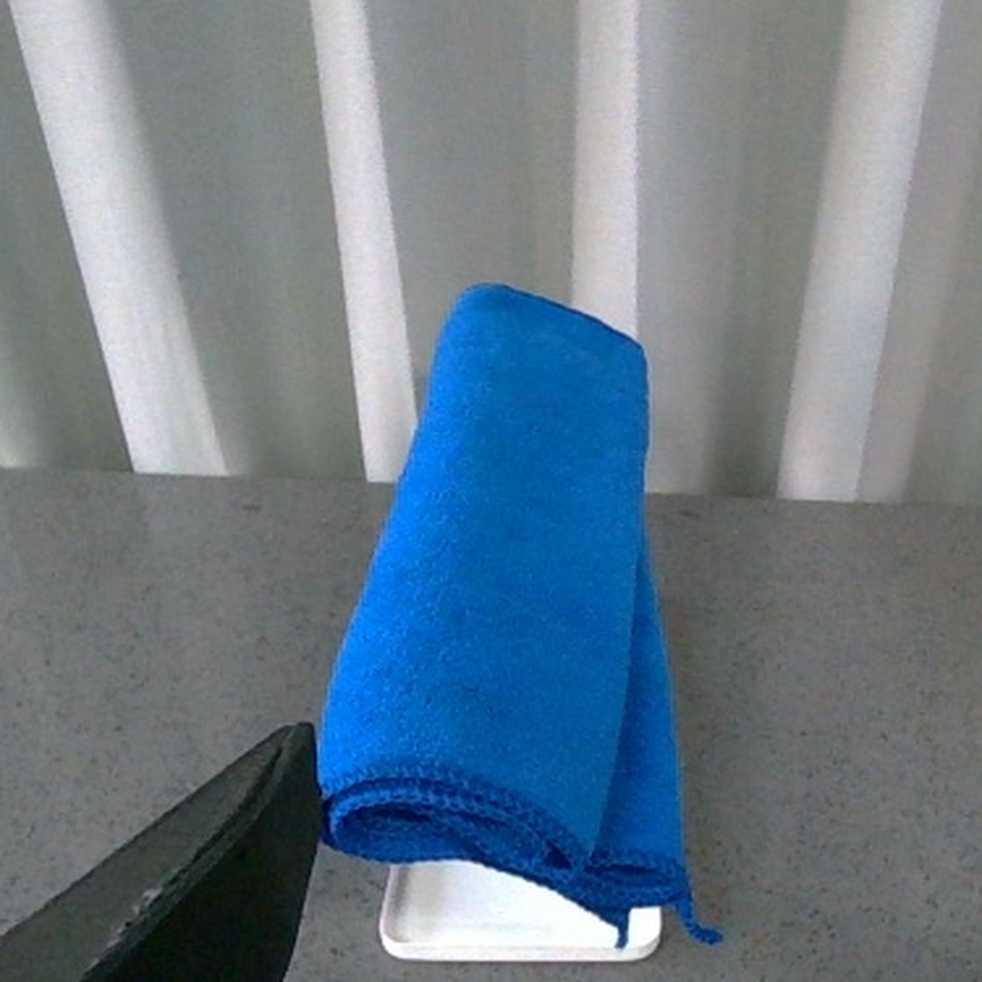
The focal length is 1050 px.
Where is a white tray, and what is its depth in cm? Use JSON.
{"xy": [491, 923], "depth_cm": 40.6}
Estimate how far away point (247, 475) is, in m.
0.721
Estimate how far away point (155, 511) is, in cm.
66.9
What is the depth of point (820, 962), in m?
0.399
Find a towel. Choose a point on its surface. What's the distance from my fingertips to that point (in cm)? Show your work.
Where the fingertips would meet: pixel (732, 770), depth: about 10.2 cm
Towel: pixel (498, 587), depth: about 34.7 cm
Ahead = object depth - fingertip depth = 34.7 - 10.2 = 24.5 cm
Right of the fingertips: about -5.6 cm
Down from the fingertips: about -0.9 cm
Straight-line distance = sqrt(ahead^2 + right^2 + down^2) = sqrt(24.5^2 + (-5.6)^2 + (-0.9)^2) = 25.1 cm
